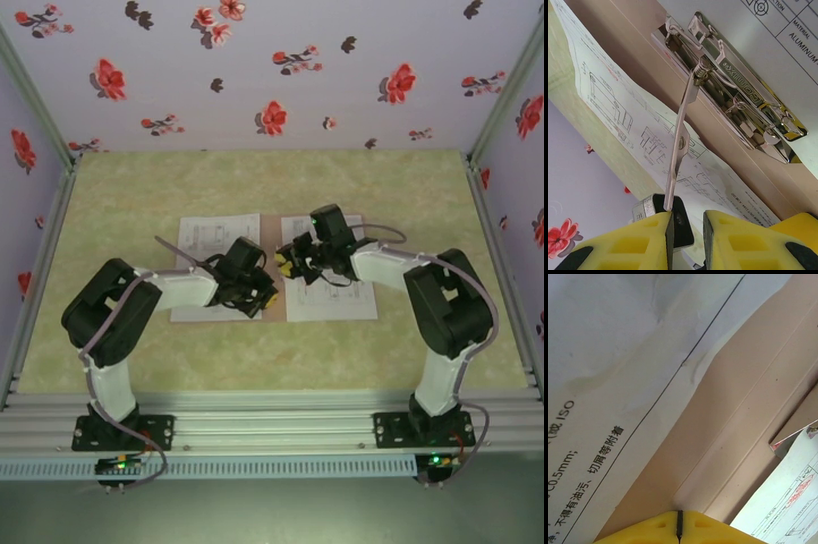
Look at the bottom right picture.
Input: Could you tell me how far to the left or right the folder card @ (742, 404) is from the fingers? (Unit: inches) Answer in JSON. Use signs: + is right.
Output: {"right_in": 0.8}
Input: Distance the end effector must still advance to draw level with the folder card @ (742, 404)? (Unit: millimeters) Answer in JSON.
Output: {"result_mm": 9}
